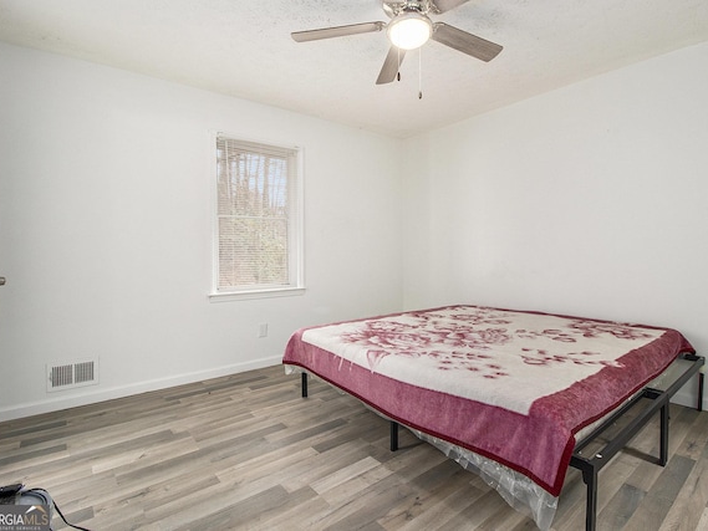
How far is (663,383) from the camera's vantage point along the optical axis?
2624 mm

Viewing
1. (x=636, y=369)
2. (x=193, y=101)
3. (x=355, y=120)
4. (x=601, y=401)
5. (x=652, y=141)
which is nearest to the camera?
(x=601, y=401)

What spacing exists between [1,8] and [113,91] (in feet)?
2.44

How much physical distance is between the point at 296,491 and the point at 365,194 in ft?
10.6

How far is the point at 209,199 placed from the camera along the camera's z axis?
3.41 metres

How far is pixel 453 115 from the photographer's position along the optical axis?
3949 millimetres

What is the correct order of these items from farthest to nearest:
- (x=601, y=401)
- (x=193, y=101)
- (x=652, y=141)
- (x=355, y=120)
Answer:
(x=355, y=120), (x=193, y=101), (x=652, y=141), (x=601, y=401)

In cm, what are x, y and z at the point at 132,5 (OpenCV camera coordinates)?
(-124, -145, 226)

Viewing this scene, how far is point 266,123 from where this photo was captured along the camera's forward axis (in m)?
3.72

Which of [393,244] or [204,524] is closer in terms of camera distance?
[204,524]

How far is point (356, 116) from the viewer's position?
13.1ft

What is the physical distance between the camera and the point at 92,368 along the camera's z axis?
295 centimetres

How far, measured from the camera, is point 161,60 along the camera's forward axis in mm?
2884

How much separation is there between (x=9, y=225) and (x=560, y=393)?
11.0ft

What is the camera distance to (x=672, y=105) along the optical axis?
2680mm

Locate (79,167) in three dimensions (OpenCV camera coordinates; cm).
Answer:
(-195, -70, 288)

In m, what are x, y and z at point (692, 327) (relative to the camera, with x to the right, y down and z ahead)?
(2.33, 0.43, 2.63)

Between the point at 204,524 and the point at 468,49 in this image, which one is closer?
the point at 204,524

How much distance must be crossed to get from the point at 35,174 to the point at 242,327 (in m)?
1.85

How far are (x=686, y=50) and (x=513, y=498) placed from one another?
3.08 metres

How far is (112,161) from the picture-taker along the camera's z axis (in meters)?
3.00

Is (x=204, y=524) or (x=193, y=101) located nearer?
(x=204, y=524)

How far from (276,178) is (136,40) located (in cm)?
155
